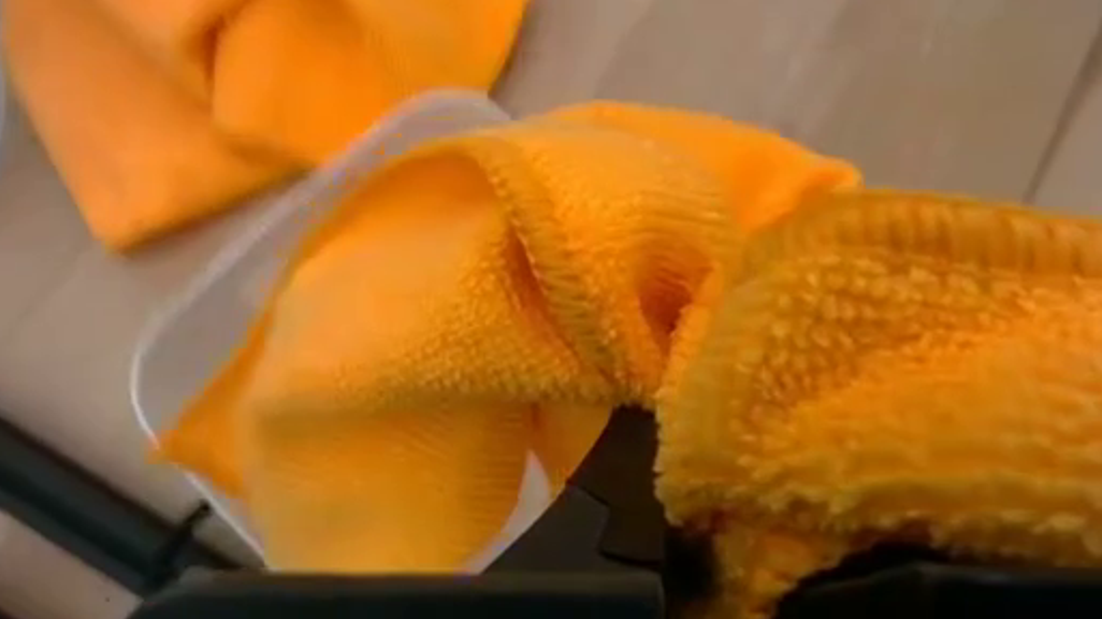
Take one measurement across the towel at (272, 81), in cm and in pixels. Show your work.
Real span ~ 19.1 cm
Edges: (13, 81), (490, 81)
Span in the image = 490 - 13 = 477 px
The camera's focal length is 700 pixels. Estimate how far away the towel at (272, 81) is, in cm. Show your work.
Depth = focal length * real span / span in the image = 700 * 19.1 / 477 = 28.0 cm
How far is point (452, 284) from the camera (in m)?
0.112
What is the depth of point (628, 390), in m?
0.098
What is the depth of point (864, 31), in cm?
33.1
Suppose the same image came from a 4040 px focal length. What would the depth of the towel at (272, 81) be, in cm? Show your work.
Depth = focal length * real span / span in the image = 4040 * 19.1 / 477 = 161.8 cm
